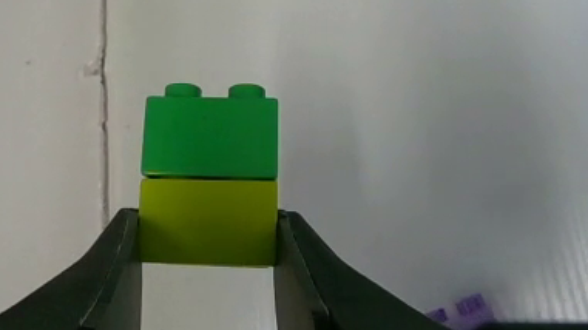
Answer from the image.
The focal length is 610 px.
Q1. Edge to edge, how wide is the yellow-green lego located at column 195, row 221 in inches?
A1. The estimated width of the yellow-green lego located at column 195, row 221 is 0.7 in.

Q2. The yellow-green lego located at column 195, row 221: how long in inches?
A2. The maximum extent of the yellow-green lego located at column 195, row 221 is roughly 1.2 in.

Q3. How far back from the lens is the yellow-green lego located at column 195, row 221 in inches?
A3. The photo places the yellow-green lego located at column 195, row 221 at a depth of 5.4 in.

